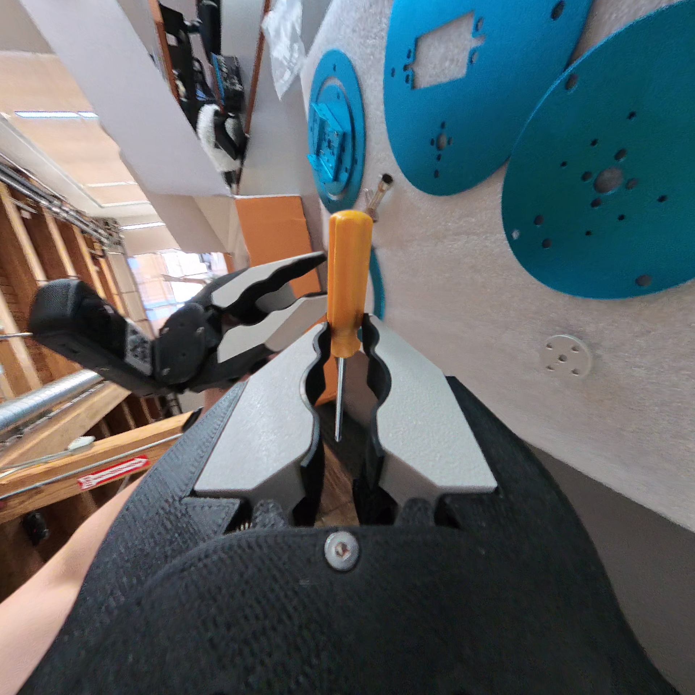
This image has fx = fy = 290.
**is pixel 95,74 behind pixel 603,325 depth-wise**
Yep

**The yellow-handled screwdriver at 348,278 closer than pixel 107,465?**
Yep

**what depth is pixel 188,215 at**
24.1 inches

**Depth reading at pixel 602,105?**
3.7 inches

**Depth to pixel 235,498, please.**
2.5 inches

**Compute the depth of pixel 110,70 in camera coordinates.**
11.9 inches

